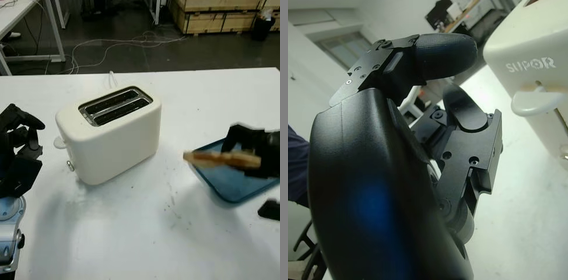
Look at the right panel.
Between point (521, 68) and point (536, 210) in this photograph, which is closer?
point (521, 68)

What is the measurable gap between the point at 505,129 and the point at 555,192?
15.1 centimetres

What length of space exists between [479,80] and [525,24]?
0.479m

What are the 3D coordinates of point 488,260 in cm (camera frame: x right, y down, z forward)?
(6.9, 13.7, 19.6)

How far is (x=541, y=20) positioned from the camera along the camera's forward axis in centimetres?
9.3

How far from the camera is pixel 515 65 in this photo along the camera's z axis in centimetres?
11.4

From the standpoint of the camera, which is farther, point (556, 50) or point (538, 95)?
point (538, 95)

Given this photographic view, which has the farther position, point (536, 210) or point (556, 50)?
point (536, 210)

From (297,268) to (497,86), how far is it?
4.272ft

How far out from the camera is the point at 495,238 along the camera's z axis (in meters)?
0.205

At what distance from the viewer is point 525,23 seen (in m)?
0.109

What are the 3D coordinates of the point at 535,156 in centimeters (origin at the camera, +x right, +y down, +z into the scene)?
(14.9, 2.3, 23.0)

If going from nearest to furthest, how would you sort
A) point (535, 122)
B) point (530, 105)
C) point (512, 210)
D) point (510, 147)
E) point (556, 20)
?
point (556, 20)
point (530, 105)
point (535, 122)
point (512, 210)
point (510, 147)

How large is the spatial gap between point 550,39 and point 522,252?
0.193m

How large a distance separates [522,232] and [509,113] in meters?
0.221

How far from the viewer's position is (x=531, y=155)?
0.236 metres

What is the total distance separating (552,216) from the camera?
171 mm

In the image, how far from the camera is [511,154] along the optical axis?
10.49 inches

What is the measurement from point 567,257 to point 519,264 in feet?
0.149

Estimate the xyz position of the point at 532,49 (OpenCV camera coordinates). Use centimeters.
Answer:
(6.0, -5.2, 9.4)

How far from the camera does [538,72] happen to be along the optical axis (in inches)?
4.07

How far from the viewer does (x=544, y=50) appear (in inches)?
3.47

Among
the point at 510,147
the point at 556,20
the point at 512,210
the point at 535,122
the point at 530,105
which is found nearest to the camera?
the point at 556,20
